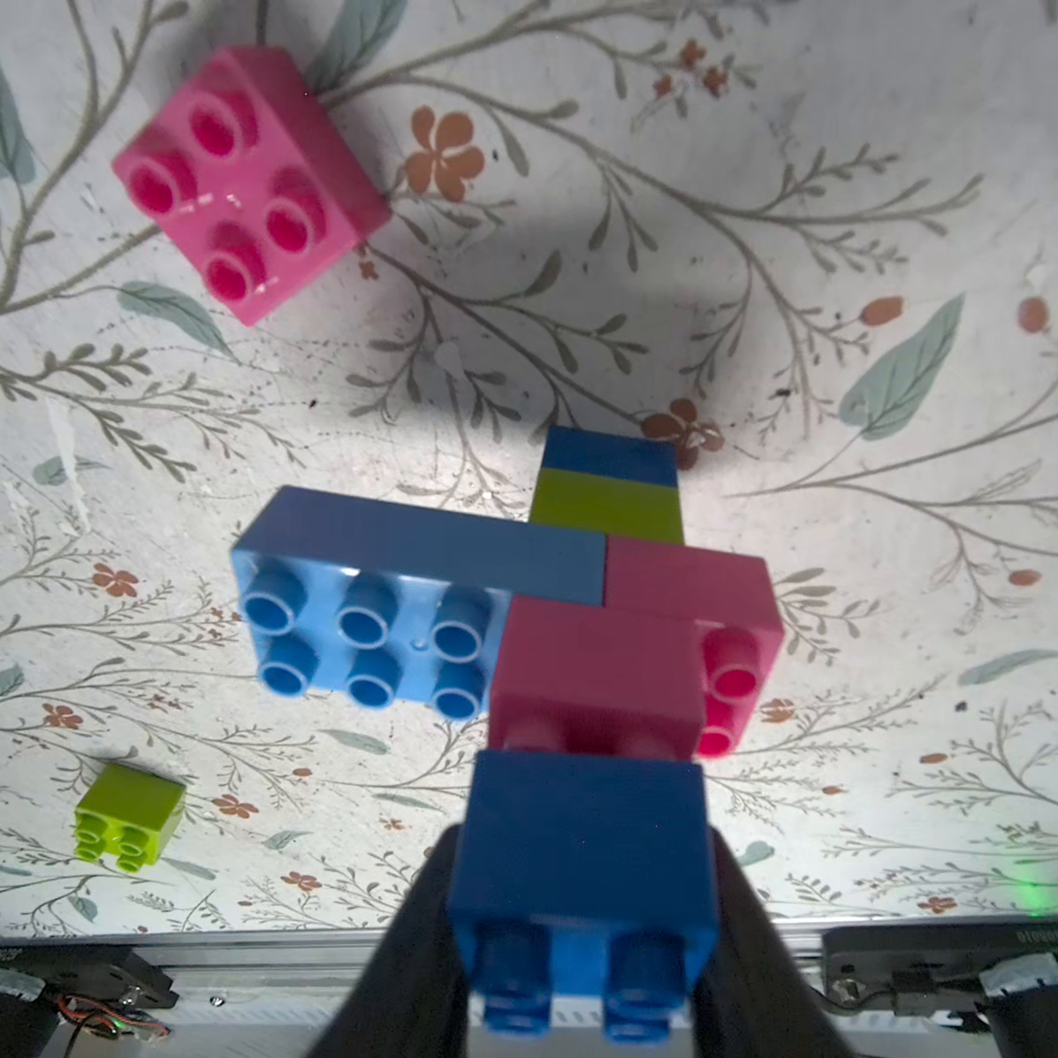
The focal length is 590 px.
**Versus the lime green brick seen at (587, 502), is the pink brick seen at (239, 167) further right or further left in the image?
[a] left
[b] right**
[a]

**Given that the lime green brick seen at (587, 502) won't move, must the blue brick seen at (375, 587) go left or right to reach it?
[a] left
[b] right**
[b]

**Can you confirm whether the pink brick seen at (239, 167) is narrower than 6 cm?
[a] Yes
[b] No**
[a]

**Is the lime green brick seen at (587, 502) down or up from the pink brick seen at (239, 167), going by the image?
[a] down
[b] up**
[a]

